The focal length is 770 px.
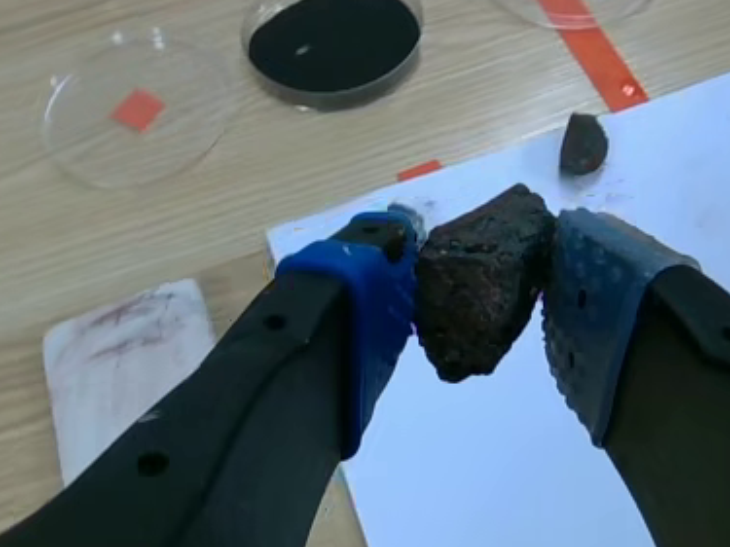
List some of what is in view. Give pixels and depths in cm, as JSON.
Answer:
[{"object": "separate dark rock", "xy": [475, 306], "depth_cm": 13.4}]

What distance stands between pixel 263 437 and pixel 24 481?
23.1 centimetres

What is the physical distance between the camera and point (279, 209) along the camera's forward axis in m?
0.328

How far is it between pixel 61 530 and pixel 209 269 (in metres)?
0.251

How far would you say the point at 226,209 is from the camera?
0.330 metres

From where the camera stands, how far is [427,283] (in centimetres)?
13.6

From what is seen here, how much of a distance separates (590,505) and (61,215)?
0.246 meters

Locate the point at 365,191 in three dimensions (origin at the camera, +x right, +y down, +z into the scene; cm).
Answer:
(0.0, -3.5, 32.8)

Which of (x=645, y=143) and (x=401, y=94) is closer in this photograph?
(x=645, y=143)

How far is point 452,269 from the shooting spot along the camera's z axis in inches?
5.25

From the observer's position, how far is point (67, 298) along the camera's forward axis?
0.317 m

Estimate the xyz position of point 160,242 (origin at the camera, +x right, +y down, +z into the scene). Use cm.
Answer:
(-8.6, -1.3, 32.6)

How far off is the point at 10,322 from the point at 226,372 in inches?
10.08

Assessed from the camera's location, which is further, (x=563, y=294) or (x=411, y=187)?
(x=411, y=187)

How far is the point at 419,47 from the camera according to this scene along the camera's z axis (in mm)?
365

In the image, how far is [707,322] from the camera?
0.099 metres

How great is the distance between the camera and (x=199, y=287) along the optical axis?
313mm

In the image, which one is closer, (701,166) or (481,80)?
(701,166)
